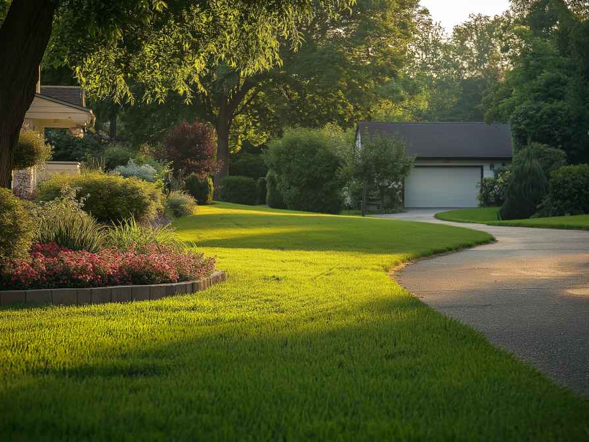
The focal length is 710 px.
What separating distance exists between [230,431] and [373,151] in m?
32.7

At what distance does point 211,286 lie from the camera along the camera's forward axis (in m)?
8.04

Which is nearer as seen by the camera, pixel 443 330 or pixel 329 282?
pixel 443 330

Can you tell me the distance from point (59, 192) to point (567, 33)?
32437 millimetres

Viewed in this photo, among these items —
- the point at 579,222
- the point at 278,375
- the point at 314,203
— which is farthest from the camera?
the point at 314,203

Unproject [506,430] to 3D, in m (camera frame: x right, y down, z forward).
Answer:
(0.97, 0.96, 3.29)

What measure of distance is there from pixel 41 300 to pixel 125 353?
99.6 inches

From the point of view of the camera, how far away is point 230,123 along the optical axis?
44.6 m

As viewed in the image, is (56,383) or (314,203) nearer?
(56,383)

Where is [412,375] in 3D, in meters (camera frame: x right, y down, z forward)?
(0.69, 0.91, 4.19)

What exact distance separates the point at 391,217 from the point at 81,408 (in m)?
30.2

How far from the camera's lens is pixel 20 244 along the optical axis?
7298 mm

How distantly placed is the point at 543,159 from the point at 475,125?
1459 centimetres

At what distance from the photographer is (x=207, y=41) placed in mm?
12089

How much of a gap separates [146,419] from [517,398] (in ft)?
6.30

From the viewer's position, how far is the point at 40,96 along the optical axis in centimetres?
2055

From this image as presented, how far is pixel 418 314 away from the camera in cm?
628

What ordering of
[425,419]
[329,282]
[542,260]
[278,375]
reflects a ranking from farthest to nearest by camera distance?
[542,260]
[329,282]
[278,375]
[425,419]

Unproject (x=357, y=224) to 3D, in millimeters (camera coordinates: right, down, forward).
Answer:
(1803, 94, 20464)

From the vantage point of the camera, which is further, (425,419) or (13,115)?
(13,115)

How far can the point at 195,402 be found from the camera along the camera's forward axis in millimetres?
3598

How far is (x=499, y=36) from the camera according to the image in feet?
182

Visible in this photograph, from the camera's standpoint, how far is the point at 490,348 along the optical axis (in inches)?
195
